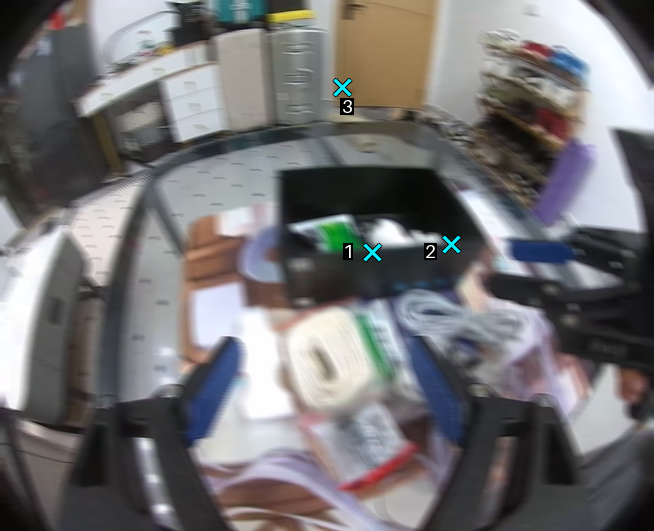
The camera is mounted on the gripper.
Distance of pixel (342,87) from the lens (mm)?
1677mm
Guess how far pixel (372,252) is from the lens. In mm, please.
172mm
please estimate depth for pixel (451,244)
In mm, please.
178mm
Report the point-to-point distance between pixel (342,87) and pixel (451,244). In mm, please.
2130mm
